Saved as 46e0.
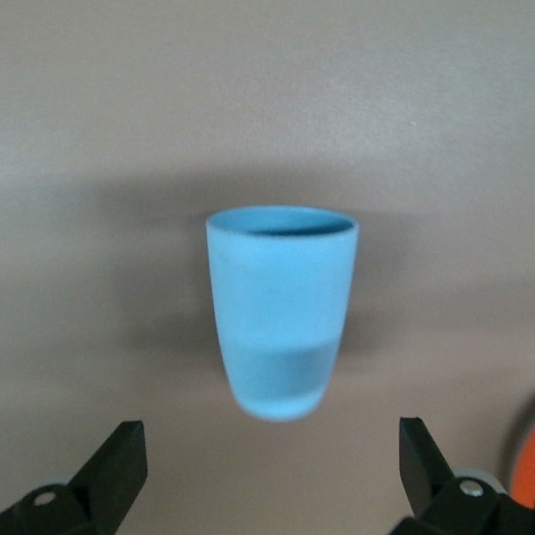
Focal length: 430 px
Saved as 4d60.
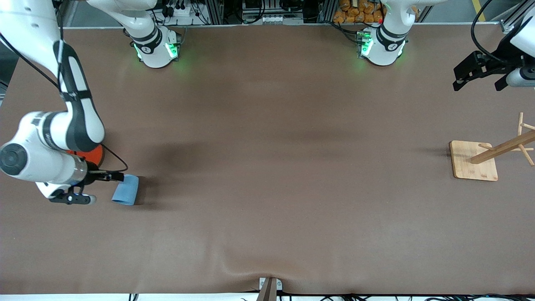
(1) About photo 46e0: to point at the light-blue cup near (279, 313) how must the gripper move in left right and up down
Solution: Right: 0.0 cm and up: 3.2 cm.
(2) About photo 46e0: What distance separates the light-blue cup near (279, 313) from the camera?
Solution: 21.2 cm.
